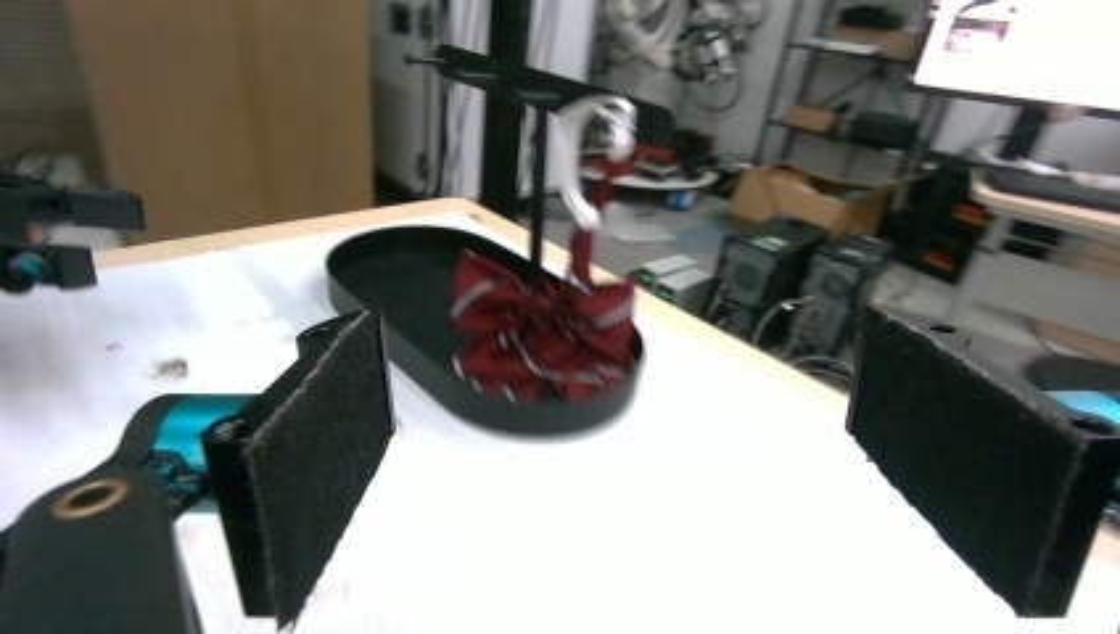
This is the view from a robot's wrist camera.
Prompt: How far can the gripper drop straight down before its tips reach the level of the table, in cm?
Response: approx. 17.6cm

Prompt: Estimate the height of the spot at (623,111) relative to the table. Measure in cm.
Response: approx. 18.6cm

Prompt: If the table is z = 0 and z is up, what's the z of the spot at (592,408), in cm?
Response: approx. 2.1cm

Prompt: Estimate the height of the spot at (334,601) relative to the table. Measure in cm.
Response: approx. 0.0cm

